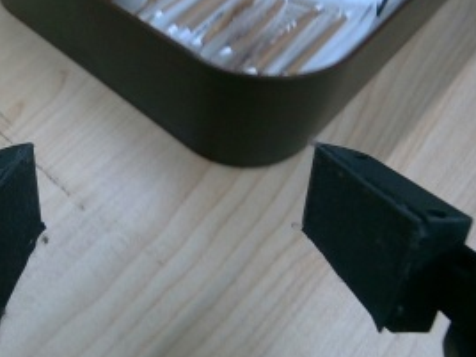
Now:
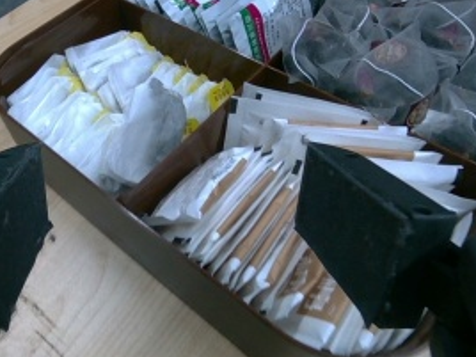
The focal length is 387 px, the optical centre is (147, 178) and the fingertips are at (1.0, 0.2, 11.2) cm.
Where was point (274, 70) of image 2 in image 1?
out of view
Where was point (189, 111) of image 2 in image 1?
out of view
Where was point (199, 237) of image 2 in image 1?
[147, 14]
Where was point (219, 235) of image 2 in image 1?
[162, 13]
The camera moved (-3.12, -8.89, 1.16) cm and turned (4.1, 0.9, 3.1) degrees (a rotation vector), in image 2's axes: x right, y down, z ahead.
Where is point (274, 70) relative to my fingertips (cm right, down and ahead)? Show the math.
In image 1: out of view, so can't triangulate
Depth: about 22.0 cm
Right of the camera = (x - centre x) * depth / focal length = (274 - 147) * 22.0 / 387 = 7.2 cm
Down from the camera = (y - centre y) * depth / focal length = (70 - 178) * 22.0 / 387 = -6.1 cm
From the fingertips = (right, down, depth) - fingertips = (7.2, -6.1, 22.0) - (1.0, 0.2, 11.2) = (6.2, -6.3, 10.8) cm
Would the fingertips close on that exact spot? no
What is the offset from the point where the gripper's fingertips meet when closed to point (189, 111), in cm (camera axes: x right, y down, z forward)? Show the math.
In image 1: out of view, so can't triangulate
Depth: about 23.6 cm
Right of the camera = (x - centre x) * depth / focal length = (189 - 147) * 23.6 / 387 = 2.6 cm
Down from the camera = (y - centre y) * depth / focal length = (111 - 178) * 23.6 / 387 = -4.1 cm
From the fingertips = (right, down, depth) - fingertips = (2.6, -4.1, 23.6) - (1.0, 0.2, 11.2) = (1.6, -4.3, 12.4) cm
Would the fingertips close on that exact spot? no
